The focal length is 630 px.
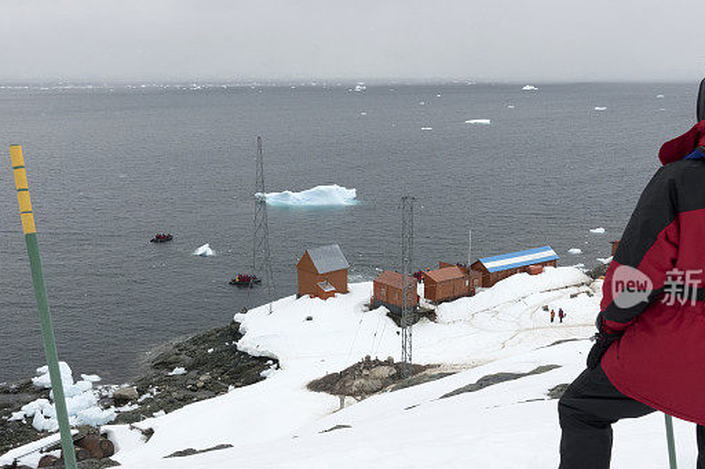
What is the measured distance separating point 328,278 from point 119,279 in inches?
612

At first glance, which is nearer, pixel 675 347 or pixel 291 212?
pixel 675 347

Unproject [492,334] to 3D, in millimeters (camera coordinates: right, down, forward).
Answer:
(6760, 4872, 30025)

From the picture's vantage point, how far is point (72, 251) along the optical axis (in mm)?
48602

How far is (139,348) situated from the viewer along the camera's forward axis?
32.5 m

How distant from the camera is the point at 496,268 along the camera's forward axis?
37.5 meters

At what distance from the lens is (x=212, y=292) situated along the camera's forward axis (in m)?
40.7

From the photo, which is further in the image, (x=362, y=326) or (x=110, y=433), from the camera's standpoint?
(x=362, y=326)

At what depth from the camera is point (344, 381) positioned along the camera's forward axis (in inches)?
956

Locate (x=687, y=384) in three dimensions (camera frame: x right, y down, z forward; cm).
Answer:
(146, 65, 266)

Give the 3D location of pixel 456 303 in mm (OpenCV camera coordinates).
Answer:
(5716, 3803, 34310)

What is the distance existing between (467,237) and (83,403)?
110 feet

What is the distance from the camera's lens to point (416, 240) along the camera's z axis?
51.1 metres

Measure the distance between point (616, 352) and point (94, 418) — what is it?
24.8 m

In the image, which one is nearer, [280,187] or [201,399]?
[201,399]

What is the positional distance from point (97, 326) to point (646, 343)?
118ft

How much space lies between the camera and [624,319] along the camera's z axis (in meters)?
2.82

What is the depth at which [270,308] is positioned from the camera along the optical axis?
114 feet

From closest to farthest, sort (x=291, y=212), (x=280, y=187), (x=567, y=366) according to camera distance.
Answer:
(x=567, y=366), (x=291, y=212), (x=280, y=187)

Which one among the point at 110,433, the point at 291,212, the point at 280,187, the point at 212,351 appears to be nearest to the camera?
the point at 110,433

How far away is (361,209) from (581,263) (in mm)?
24103

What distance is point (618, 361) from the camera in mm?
2927

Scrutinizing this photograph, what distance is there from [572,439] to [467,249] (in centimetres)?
4527
